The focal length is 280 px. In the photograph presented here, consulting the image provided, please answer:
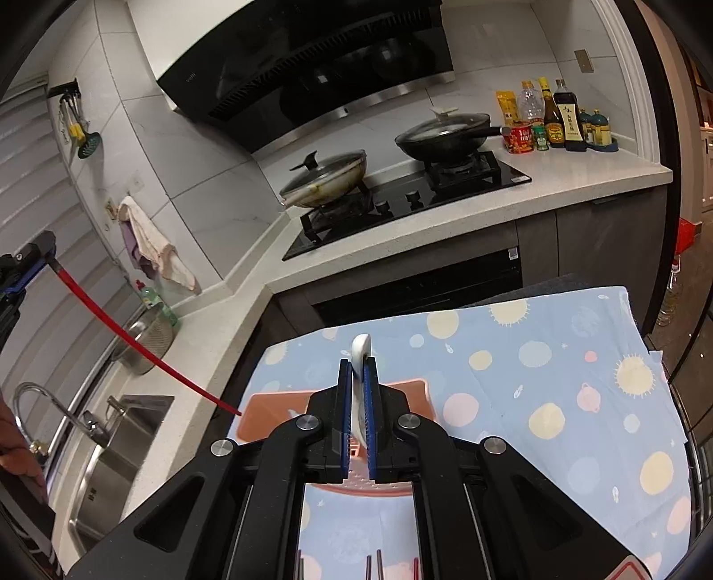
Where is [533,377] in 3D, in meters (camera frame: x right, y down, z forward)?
(0.227, 0.100, 0.295)

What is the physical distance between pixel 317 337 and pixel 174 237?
57.6cm

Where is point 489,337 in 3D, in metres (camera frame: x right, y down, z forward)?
(0.195, 0.055, 0.376)

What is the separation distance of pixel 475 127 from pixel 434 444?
794 millimetres

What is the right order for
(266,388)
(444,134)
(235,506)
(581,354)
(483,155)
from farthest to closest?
(483,155) > (444,134) > (266,388) > (581,354) > (235,506)

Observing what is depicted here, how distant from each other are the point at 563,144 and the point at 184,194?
1.299 m

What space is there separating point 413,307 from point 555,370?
1.626ft

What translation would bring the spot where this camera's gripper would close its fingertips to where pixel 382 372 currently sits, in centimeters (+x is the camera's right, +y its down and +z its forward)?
(3.6, 7.5, 28.5)

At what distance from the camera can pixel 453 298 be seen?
2.389ft

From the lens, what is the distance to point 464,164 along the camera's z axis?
2.463ft

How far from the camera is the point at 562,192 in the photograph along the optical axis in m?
0.483

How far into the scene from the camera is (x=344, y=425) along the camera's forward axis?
0.237 ft

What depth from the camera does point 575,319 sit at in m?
0.317

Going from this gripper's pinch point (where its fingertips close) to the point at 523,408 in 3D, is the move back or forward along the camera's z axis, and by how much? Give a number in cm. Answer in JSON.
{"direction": "forward", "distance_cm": 14.3}

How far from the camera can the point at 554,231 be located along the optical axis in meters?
0.559

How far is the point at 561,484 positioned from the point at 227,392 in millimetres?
597

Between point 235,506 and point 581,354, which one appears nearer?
point 235,506

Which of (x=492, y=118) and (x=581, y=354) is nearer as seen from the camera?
(x=581, y=354)

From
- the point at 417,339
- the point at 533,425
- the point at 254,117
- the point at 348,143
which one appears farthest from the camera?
the point at 348,143

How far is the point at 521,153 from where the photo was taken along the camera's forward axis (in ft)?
2.552

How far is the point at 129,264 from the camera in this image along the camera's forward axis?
30.63 inches

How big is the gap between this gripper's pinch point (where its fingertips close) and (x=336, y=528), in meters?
0.261

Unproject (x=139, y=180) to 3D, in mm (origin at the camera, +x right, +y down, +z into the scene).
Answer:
(-659, -360, 578)

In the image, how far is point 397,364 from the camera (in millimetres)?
415

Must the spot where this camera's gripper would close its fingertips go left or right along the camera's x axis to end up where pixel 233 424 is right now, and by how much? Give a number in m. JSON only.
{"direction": "left", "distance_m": 0.238}

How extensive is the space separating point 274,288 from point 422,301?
41.4 centimetres

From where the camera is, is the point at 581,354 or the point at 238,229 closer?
the point at 581,354
